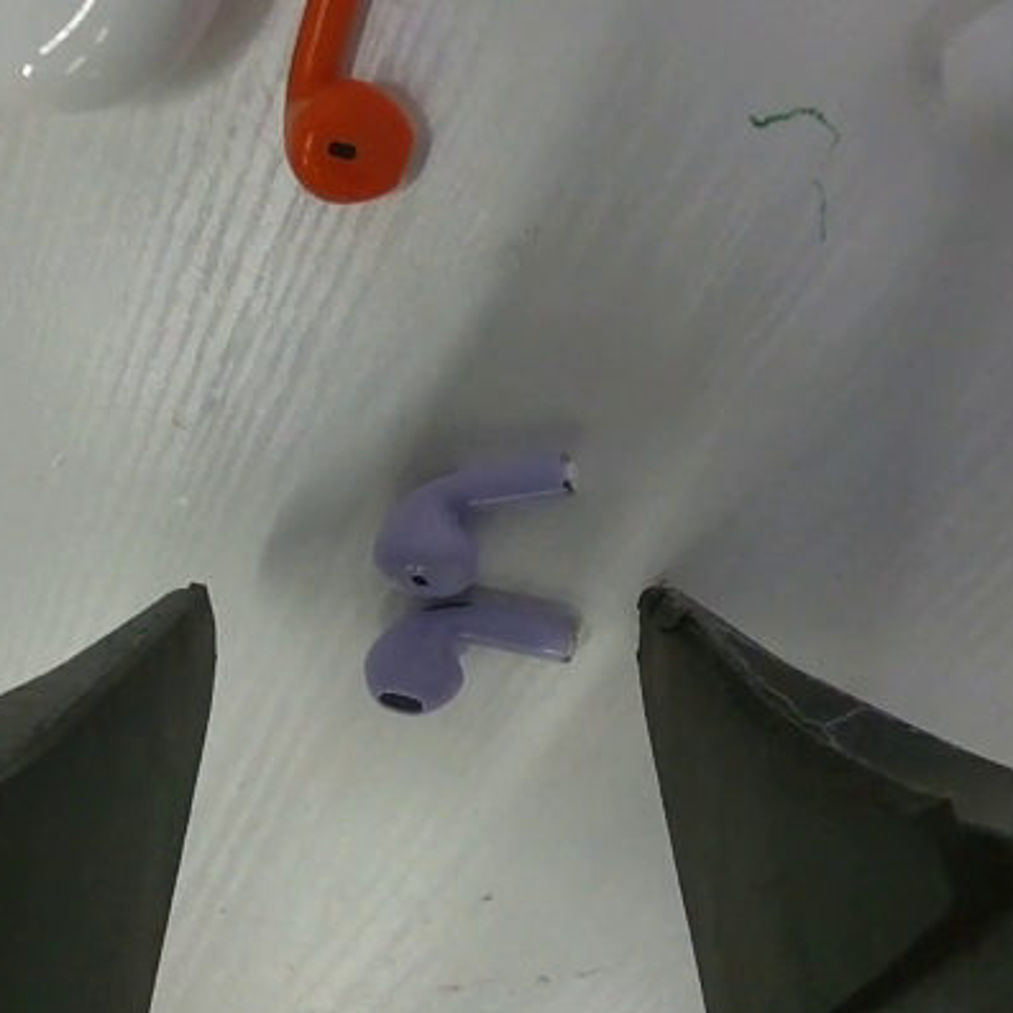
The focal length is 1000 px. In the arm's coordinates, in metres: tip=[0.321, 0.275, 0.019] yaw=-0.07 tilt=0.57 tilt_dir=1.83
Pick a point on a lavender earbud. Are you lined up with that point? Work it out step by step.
Lavender earbud: pixel (423, 548)
Where the gripper would land: (426, 603)
Error right in the image ~ 0.000 m
Error up in the image ~ 0.009 m
Image right, in the arm's axes = (cos(yaw), sin(yaw)) = (cos(-0.07), sin(-0.07)) = (0.998, -0.070)
Image up, in the arm's axes = (-sin(yaw), cos(yaw)) = (0.070, 0.998)
Move = error right * image right + error up * image up = 0.000 * (0.998, -0.070) + 0.009 * (0.070, 0.998) = (0.001, 0.009) m
New position = tip + move = (0.321, 0.275) + (0.001, 0.009) = (0.322, 0.284) m
Distance to move = sqrt(0.001**2 + 0.009**2) = 0.009 m
Lined up (within 0.02 m)? 0.009 < 0.02, so yes
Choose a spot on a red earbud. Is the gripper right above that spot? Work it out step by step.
Red earbud: pixel (349, 134)
Where the gripper would land: (426, 603)
Error right in the image ~ -0.009 m
Error up in the image ~ 0.067 m
Image right, in the arm's axes = (cos(yaw), sin(yaw)) = (cos(-0.07), sin(-0.07)) = (0.998, -0.070)
Image up, in the arm's axes = (-sin(yaw), cos(yaw)) = (0.070, 0.998)
Move = error right * image right + error up * image up = -0.009 * (0.998, -0.070) + 0.067 * (0.070, 0.998) = (-0.004, 0.067) m
New position = tip + move = (0.321, 0.275) + (-0.004, 0.067) = (0.317, 0.342) m
Distance to move = sqrt((-0.004)**2 + 0.067**2) = 0.067 m
Lined up (within 0.02 m)? 0.067 >= 0.02, so no
